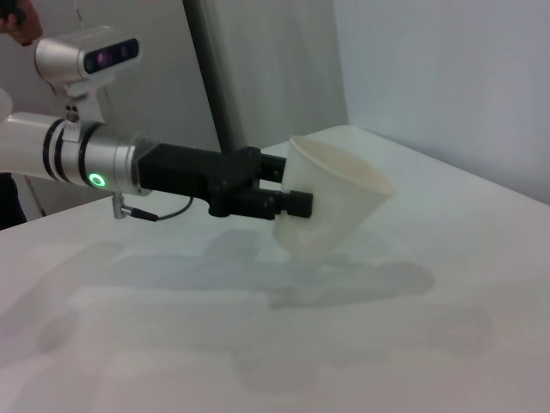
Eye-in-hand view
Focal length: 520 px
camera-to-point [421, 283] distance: 46.8 centimetres.
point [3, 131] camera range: 40.8 centimetres.
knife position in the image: Not in view.
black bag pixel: No black bag in this image.
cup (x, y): [330, 201]
